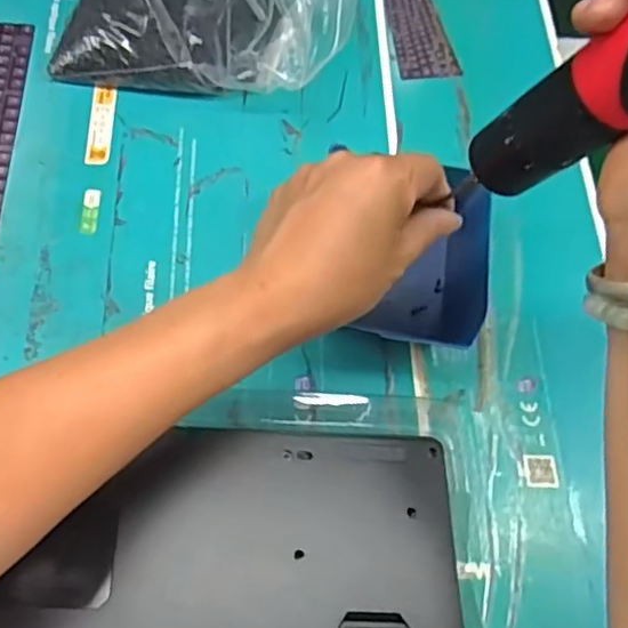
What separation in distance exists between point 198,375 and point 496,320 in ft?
0.825

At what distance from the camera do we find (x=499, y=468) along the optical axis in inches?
16.46

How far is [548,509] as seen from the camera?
41.2 centimetres

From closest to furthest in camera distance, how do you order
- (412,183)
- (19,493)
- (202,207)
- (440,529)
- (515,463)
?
(19,493) → (412,183) → (440,529) → (515,463) → (202,207)

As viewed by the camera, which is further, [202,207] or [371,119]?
[371,119]

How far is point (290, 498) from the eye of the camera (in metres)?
0.352

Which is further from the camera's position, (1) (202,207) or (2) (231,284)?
(1) (202,207)

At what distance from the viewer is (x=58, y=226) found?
44.5 cm

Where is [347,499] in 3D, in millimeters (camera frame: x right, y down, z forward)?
(17, 95, 354)

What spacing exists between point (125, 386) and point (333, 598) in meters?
0.153

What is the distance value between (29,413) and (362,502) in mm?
181

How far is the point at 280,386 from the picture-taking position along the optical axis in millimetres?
420

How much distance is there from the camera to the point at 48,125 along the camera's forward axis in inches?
18.86

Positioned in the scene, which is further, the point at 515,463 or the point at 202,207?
the point at 202,207

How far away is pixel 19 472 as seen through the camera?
234mm

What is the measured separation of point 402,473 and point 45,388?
196mm

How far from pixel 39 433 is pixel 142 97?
0.336 meters

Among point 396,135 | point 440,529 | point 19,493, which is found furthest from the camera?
point 396,135

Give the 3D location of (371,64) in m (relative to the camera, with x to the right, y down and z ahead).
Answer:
(0.044, -0.196, 0.550)

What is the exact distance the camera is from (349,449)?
37.0 cm

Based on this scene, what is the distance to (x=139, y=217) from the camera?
46.0 centimetres

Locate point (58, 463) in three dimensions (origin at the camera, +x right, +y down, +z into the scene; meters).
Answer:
(-0.093, 0.054, 0.243)

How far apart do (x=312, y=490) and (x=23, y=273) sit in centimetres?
22.9
